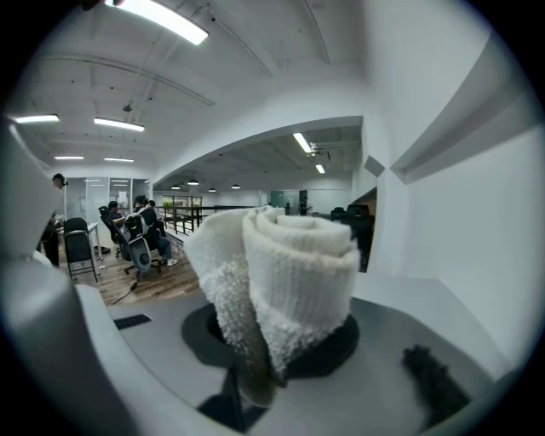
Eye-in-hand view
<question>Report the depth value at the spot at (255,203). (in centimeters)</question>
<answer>approximately 554.0 centimeters</answer>
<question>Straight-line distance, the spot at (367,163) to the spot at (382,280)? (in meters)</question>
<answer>approximately 1.285 meters</answer>
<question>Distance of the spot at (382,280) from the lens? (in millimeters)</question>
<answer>approximately 462 millimeters</answer>
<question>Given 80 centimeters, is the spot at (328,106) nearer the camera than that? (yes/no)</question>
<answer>no</answer>
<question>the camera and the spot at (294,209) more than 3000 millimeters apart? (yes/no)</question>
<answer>yes</answer>
